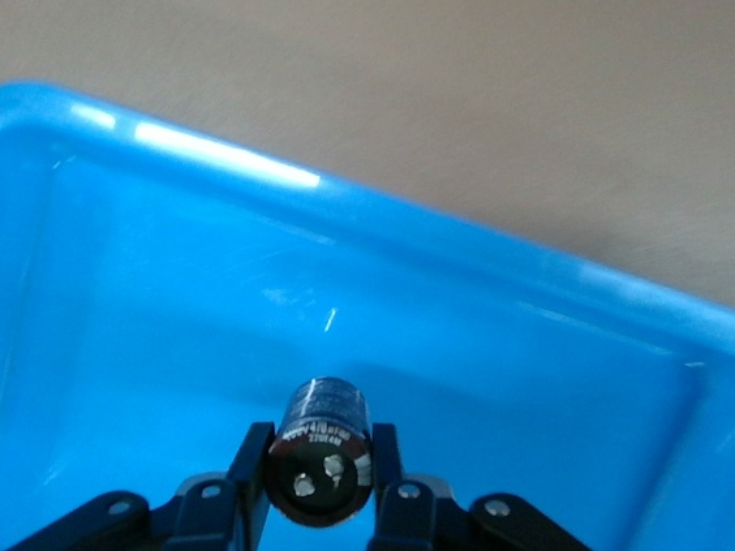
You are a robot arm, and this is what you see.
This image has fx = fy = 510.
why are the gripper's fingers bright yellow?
they're not yellow, the gripper's fingers are black.
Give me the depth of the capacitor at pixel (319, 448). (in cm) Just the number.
13.3
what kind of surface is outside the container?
a plain beige-brown surface
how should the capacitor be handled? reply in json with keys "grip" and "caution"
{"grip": "hold it gently by the sides of its round body", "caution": "don't touch or bridge the metal terminals, it may hold a charge"}
